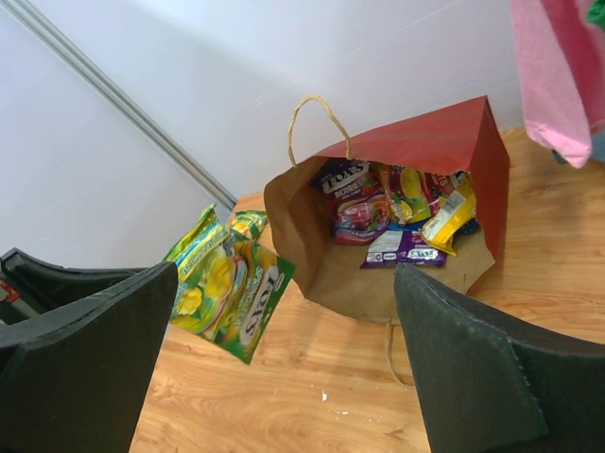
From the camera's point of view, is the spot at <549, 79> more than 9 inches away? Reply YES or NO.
YES
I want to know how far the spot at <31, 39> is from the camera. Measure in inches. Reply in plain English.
In this image, the depth of the spot at <31, 39> is roughly 30.0 inches.
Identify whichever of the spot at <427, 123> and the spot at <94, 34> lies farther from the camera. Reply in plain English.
Of the spot at <427, 123> and the spot at <94, 34>, the one sitting further away is the spot at <94, 34>.
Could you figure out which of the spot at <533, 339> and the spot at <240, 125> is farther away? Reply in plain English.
Of the spot at <533, 339> and the spot at <240, 125>, the camera is farther from the spot at <240, 125>.
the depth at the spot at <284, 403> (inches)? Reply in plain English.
Relative to the camera, the spot at <284, 403> sits at a depth of 21.5 inches.
